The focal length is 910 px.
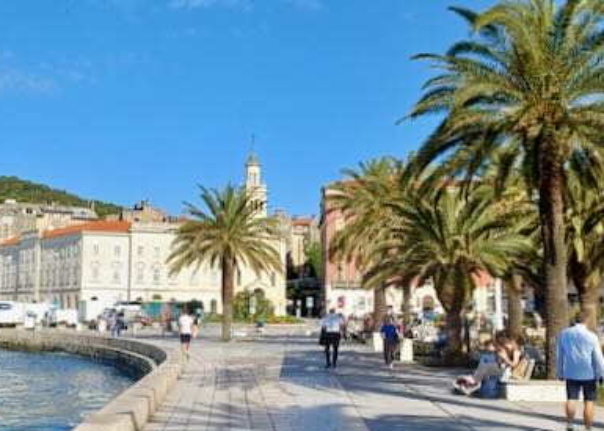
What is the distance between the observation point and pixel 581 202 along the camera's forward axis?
25.0 m

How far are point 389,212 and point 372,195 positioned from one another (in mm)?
1095

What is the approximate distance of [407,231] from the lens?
2839 centimetres

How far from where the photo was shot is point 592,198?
28.7 metres

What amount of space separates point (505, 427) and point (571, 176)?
11061 mm

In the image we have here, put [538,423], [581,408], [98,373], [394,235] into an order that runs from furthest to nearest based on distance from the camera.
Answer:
[98,373] → [394,235] → [581,408] → [538,423]

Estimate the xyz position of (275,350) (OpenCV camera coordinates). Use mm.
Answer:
(-1081, 5310, 36174)

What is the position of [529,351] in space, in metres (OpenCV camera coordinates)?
(6.95, 4.19, 28.86)

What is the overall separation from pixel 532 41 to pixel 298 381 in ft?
28.9

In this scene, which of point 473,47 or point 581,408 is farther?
point 473,47

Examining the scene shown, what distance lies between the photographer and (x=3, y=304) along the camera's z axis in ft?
253

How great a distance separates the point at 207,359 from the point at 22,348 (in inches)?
1311

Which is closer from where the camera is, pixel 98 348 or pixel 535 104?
pixel 535 104

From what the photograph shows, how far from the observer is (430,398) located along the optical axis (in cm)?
1693

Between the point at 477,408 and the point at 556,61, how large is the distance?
710cm

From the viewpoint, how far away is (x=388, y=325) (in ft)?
88.3

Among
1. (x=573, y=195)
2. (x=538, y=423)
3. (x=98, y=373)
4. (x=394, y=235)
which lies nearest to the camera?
(x=538, y=423)

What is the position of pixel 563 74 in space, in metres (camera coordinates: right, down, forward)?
(5.06, -2.75, 18.20)

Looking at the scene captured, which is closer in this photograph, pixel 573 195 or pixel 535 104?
pixel 535 104

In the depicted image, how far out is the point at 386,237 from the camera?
3792 cm

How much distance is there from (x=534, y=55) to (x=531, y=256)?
34.3 ft

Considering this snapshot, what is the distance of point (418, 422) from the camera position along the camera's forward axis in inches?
519

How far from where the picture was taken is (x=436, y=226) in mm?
26481
